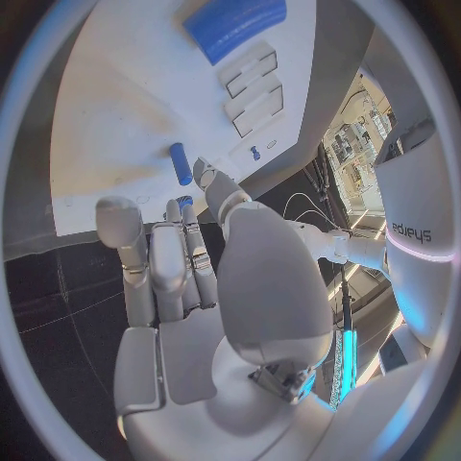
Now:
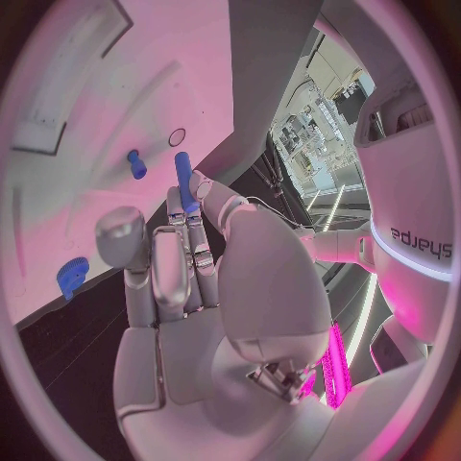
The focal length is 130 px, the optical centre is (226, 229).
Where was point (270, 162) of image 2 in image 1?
[319, 167]
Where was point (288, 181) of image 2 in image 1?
[335, 190]
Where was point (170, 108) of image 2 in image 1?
[272, 130]
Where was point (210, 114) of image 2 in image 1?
[287, 133]
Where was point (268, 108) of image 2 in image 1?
[320, 128]
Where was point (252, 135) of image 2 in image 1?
[307, 145]
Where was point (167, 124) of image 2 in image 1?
[268, 136]
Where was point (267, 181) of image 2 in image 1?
[315, 185]
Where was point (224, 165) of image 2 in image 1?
[284, 164]
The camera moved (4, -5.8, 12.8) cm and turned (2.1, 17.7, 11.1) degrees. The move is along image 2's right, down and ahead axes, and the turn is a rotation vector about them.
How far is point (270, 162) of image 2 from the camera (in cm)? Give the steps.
Match in image 1: (319, 167)
Lens distortion: too large to triangulate
Depth by eye ≈ 65.6 cm
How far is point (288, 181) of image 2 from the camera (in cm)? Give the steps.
Match in image 1: (335, 190)
Lens distortion: too large to triangulate
Depth by eye ≈ 134.6 cm
